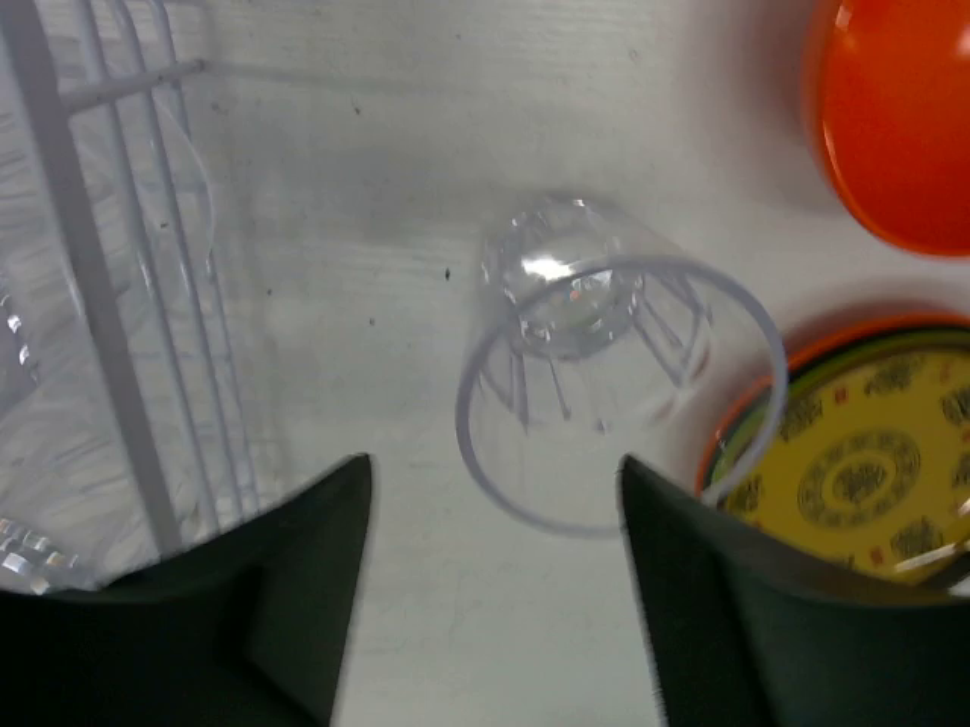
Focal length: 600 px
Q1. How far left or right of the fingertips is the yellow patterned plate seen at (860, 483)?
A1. Right: 16.3 cm

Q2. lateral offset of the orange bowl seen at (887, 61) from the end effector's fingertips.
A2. Right: 12.3 cm

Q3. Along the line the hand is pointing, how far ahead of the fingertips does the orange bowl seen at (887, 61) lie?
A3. About 11.0 cm

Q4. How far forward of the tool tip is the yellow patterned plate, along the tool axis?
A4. About 4.9 cm

